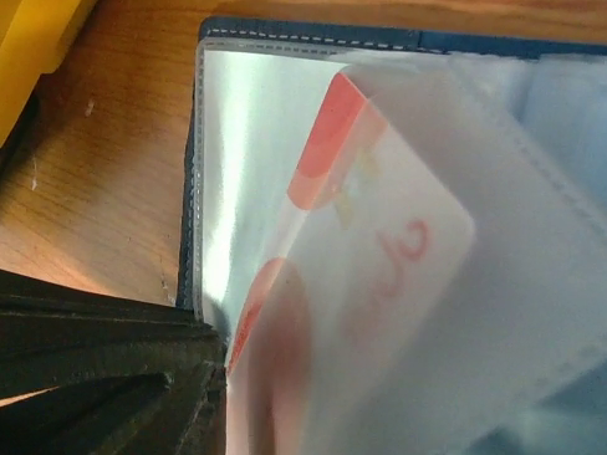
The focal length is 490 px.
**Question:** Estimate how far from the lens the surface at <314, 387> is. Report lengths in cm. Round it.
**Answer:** It's roughly 9 cm from the lens.

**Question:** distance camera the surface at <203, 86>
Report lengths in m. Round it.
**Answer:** It's about 0.12 m away.

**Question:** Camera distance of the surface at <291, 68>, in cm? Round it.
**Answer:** Depth: 10 cm.

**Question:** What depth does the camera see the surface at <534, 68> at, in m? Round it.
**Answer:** That's 0.08 m.

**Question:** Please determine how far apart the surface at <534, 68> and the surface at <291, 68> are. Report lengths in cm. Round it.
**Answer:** My estimate is 5 cm.

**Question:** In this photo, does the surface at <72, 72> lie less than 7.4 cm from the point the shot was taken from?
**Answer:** No

